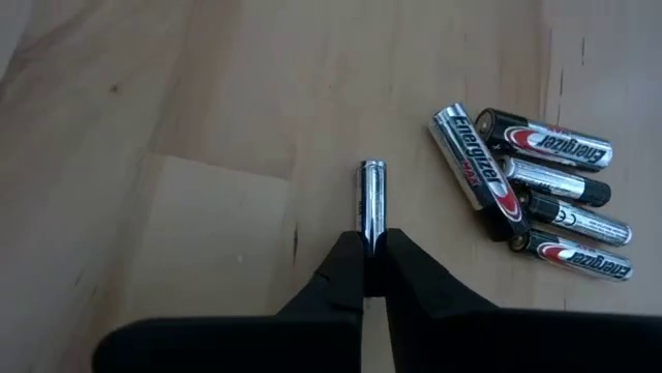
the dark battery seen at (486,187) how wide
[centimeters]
It's about 1.3 centimeters across.
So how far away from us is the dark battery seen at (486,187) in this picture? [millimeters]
109 millimeters or so.
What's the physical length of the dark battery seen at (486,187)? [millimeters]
It's about 47 millimeters long.
